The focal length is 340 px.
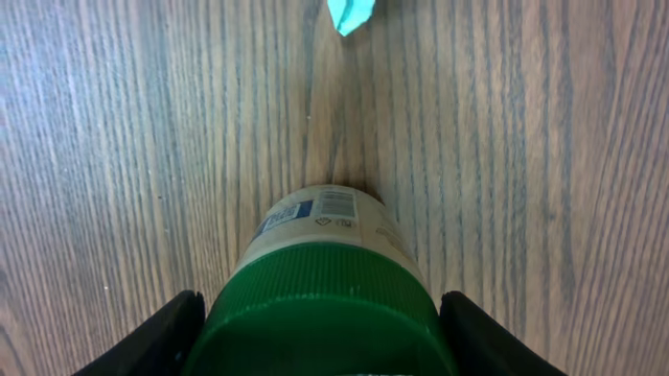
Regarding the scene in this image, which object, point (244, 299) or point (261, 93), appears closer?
point (244, 299)

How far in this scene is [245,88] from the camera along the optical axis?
0.144 m

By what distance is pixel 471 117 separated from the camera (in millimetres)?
148

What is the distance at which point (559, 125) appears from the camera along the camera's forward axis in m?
0.150

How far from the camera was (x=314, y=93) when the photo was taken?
14.5 cm

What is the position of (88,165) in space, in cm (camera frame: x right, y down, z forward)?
(-11.0, -0.9, 15.2)

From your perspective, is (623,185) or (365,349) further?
(623,185)

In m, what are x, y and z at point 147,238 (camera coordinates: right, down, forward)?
(-0.088, 0.025, 0.161)

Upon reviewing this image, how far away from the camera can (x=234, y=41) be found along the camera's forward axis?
0.139 metres

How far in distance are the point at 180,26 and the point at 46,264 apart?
13.2 centimetres

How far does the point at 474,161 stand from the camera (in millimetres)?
154

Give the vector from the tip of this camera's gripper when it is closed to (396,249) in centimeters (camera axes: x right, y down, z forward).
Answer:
(1.9, -1.7, 0.3)

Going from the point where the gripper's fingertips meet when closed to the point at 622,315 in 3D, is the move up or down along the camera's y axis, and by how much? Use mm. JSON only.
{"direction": "down", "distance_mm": 33}

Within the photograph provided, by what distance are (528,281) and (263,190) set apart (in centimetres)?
13.9

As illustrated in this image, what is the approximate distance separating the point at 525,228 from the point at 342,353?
13.0cm

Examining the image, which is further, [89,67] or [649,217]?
[649,217]

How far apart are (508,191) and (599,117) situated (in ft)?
0.164

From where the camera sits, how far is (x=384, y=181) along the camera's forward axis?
0.509 feet

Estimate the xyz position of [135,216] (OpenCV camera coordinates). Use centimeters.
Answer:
(-9.2, 1.4, 15.8)

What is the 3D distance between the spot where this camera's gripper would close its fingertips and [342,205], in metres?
0.037

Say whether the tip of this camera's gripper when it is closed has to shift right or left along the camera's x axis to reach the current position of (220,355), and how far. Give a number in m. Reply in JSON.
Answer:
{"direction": "left", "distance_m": 0.023}

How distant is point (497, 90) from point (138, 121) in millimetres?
156

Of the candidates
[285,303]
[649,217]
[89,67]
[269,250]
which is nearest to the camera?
[285,303]

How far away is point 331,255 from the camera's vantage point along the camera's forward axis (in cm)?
8.1

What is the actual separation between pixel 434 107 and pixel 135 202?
0.466 feet

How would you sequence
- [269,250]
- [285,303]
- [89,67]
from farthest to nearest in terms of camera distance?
1. [89,67]
2. [269,250]
3. [285,303]

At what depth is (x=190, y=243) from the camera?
0.162m
